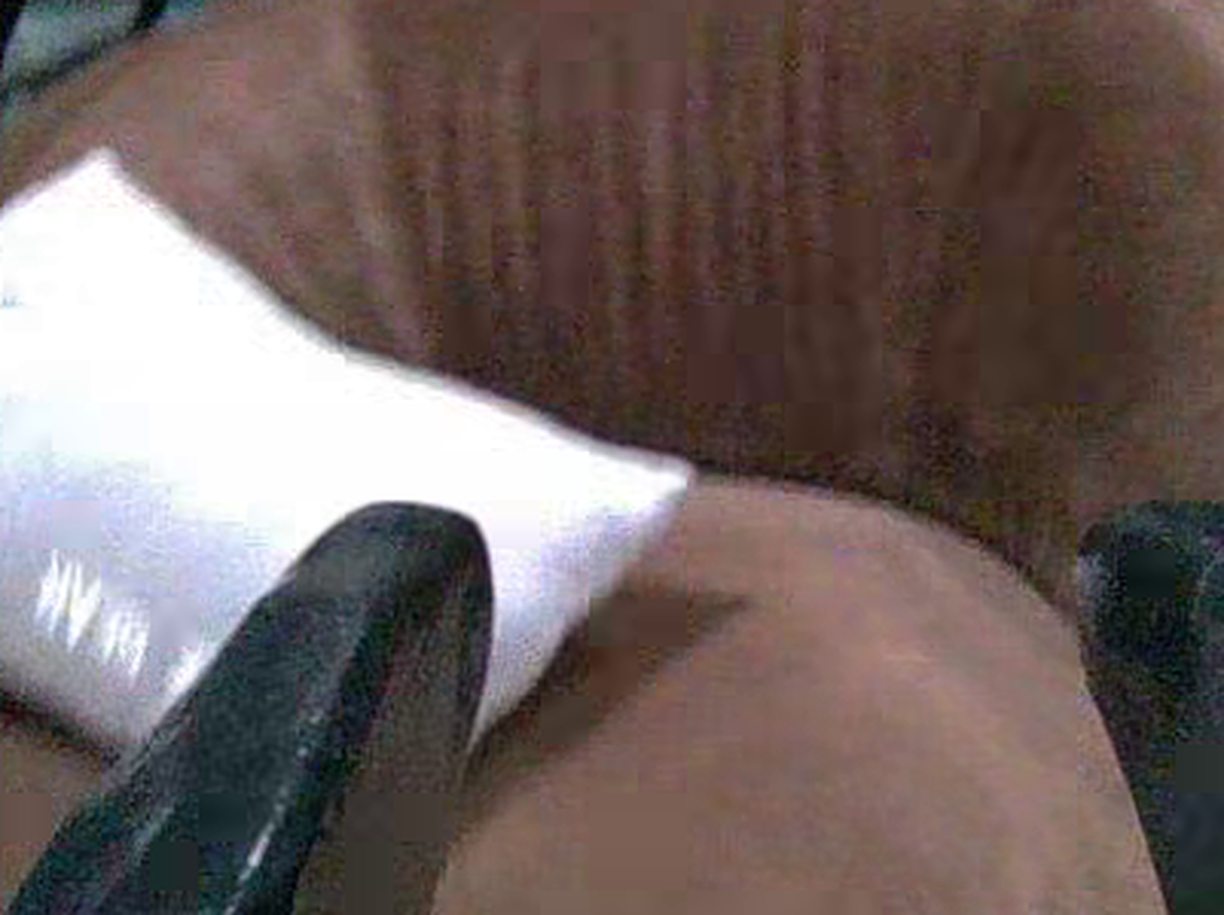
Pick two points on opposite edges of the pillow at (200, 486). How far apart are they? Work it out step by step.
Actual size ~ 21.9 cm
Edges: (71, 726), (293, 316)
Size in the image = sqrt((293 - 71)**2 + (726 - 316)**2) = 466 px
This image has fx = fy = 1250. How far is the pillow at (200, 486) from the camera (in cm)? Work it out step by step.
Distance from the camera = focal length * actual size / size in the image = 1250 * 21.9 / 466 = 58.7 cm
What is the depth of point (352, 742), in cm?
6.7
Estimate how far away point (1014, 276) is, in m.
0.678
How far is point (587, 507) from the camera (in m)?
0.576
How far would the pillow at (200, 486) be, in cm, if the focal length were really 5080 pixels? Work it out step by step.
Distance from the camera = focal length * actual size / size in the image = 5080 * 21.9 / 466 = 238.7 cm
